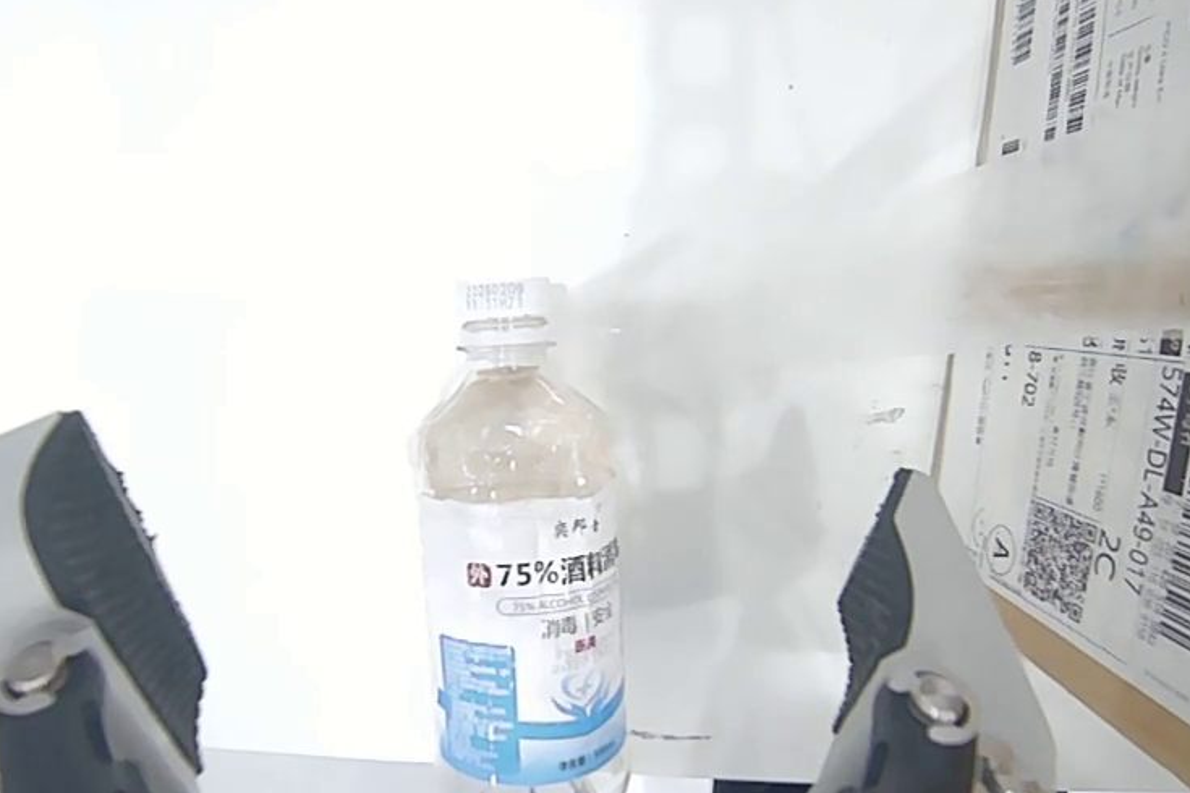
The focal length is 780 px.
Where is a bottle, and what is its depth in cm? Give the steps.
Pixel: (512, 458)
Endpoints: (424, 568), (618, 559)
Size in the image = sqrt((618 - 424)^2 + (568 - 559)^2) = 194 px
Actual size ≈ 5.7 cm
Distance from the camera = focal length * actual size / size in the image = 780 * 5.7 / 194 = 22.9 cm
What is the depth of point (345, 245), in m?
0.272
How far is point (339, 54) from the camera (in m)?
0.259
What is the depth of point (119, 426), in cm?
29.0
